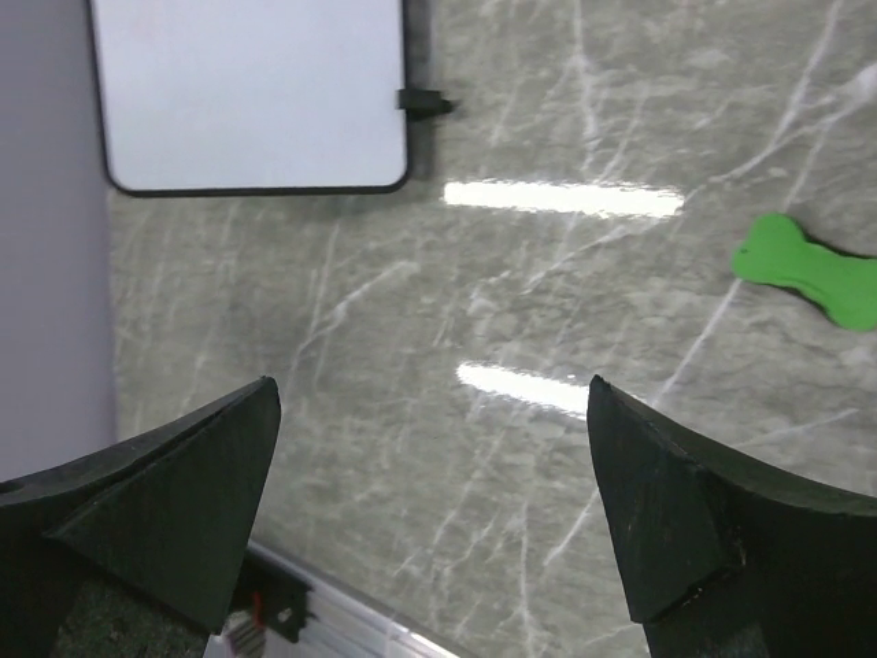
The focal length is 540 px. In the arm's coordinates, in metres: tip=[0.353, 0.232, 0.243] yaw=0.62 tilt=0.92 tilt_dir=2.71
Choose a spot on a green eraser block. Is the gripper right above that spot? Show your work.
Green eraser block: pixel (781, 257)
Where the gripper would land: (642, 321)
Error right in the picture ≈ 0.074 m
Error up in the picture ≈ 0.040 m
Picture right, in the arm's axes = (cos(yaw), sin(yaw)) = (cos(0.62), sin(0.62)) = (0.814, 0.581)
Picture up, in the arm's axes = (-sin(yaw), cos(yaw)) = (-0.581, 0.814)
Move = error right * picture right + error up * picture up = 0.074 * (0.814, 0.581) + 0.040 * (-0.581, 0.814) = (0.037, 0.076) m
Target = tip + move = (0.353, 0.232) + (0.037, 0.076) = (0.390, 0.308) m
Length of the move = sqrt(0.037^2 + 0.076^2) = 0.085 m
Lined up (within 0.02 m)? 0.085 >= 0.02, so no
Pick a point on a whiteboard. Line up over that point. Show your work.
Whiteboard: pixel (229, 95)
Where the gripper would land: (642, 321)
Error right in the picture ≈ -0.254 m
Error up in the picture ≈ 0.153 m
Picture right, in the arm's axes = (cos(yaw), sin(yaw)) = (cos(0.62), sin(0.62)) = (0.814, 0.581)
Picture up, in the arm's axes = (-sin(yaw), cos(yaw)) = (-0.581, 0.814)
Move = error right * picture right + error up * picture up = -0.254 * (0.814, 0.581) + 0.153 * (-0.581, 0.814) = (-0.296, -0.023) m
Target = tip + move = (0.353, 0.232) + (-0.296, -0.023) = (0.057, 0.209) m
Length of the move = sqrt((-0.296)^2 + (-0.023)^2) = 0.297 m
Lined up already (within 0.02 m)? 0.297 >= 0.02, so no
